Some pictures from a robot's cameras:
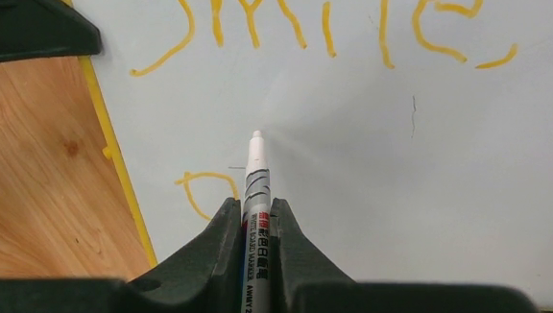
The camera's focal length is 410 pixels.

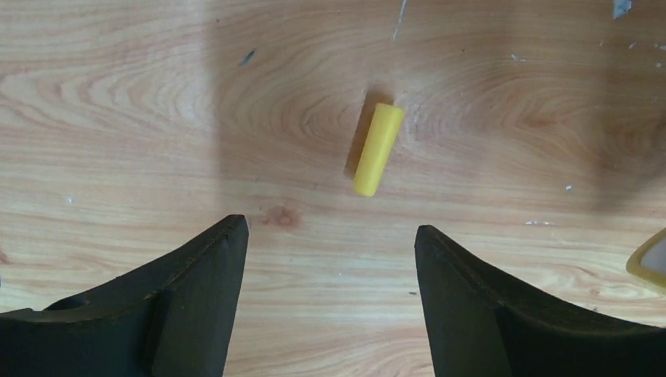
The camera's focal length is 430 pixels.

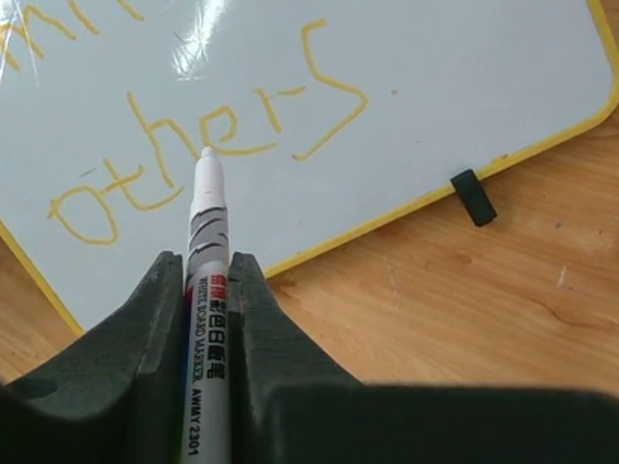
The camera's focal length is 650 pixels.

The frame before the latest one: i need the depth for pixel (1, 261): 199 mm
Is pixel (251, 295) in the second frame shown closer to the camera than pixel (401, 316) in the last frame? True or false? true
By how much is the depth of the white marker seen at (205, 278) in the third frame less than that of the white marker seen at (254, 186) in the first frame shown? 34 mm
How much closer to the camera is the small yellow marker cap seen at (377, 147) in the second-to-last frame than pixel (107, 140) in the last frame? 160 mm
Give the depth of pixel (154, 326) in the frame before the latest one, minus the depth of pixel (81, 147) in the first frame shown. -292 mm
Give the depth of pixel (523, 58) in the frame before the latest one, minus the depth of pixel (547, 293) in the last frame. -170 mm
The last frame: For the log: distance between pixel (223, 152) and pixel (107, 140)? 64 mm
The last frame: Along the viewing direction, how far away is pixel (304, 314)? 397 mm
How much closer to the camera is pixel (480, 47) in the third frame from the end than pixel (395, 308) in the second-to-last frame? 70 mm
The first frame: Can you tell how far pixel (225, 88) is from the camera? 193 mm
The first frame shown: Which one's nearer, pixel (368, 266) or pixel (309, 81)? pixel (309, 81)
